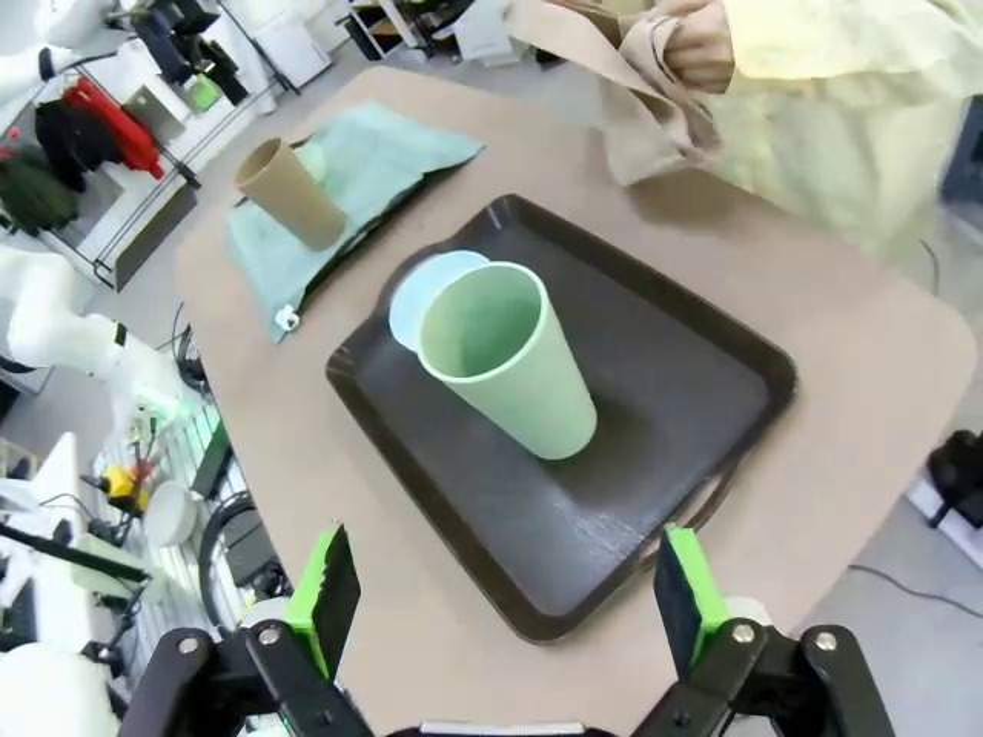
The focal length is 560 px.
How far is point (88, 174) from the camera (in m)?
3.109
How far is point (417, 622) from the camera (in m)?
0.429
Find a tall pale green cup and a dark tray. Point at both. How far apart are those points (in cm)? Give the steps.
Tall pale green cup: at (493, 341), depth: about 40.0 cm
Dark tray: at (687, 384), depth: about 43.0 cm
Gap across the image: about 15.8 cm
Depth gap = 43.0 - 40.0 = 3.0 cm
Straight-line distance = sqrt(gap across the image^2 + depth gap^2) = sqrt(15.8^2 + 3.0^2) = 16.1 cm
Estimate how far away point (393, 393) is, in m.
0.551
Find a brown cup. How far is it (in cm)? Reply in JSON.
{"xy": [274, 180], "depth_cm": 60.9}
